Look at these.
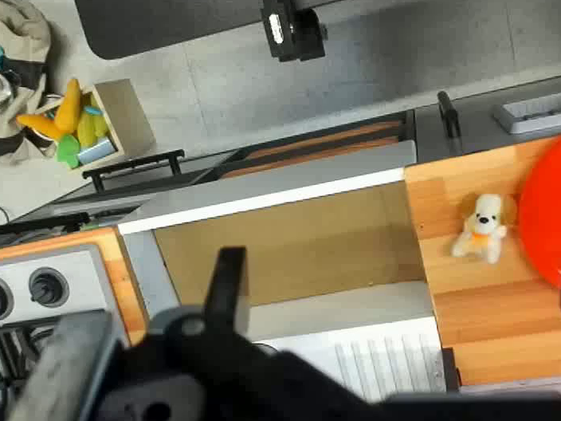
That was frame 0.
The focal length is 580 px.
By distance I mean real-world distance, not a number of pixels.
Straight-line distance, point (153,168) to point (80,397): 42.1 inches.
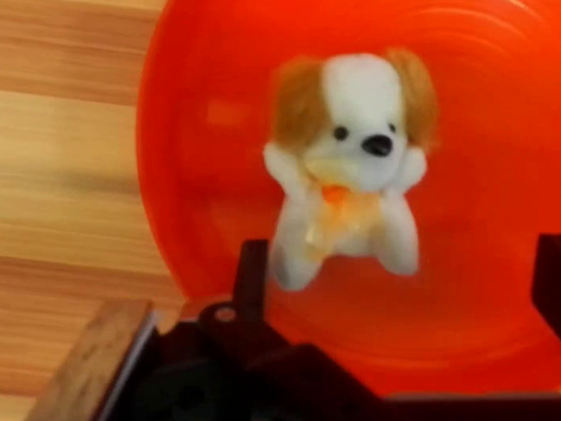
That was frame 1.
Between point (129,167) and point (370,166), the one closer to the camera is point (370,166).
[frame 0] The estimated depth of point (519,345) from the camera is 23.7 inches.
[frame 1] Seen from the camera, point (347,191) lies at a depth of 6.8 inches.
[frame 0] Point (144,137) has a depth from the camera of 48.2 inches.
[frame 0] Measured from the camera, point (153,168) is 44.8 inches away.
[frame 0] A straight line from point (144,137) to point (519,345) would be 34.2 inches long.
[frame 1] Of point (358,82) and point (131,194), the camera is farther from point (131,194).
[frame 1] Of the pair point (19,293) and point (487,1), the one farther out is point (19,293).
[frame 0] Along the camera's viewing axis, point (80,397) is 3.7 inches out.
